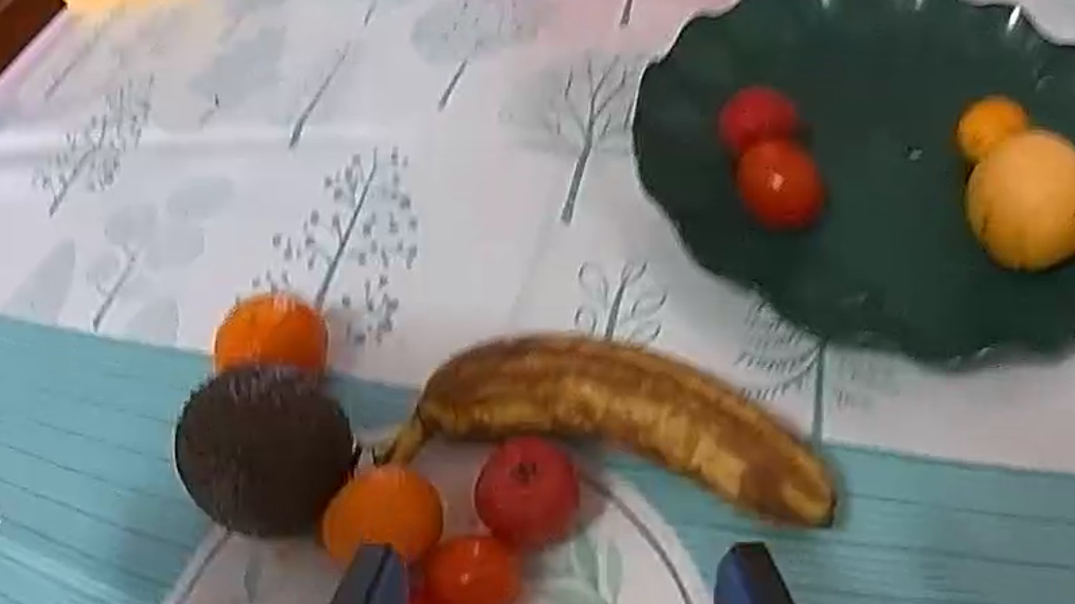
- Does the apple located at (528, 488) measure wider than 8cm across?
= no
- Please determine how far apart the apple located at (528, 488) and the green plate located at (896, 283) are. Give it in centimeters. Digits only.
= 16.1
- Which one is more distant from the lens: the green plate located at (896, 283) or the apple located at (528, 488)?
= green plate
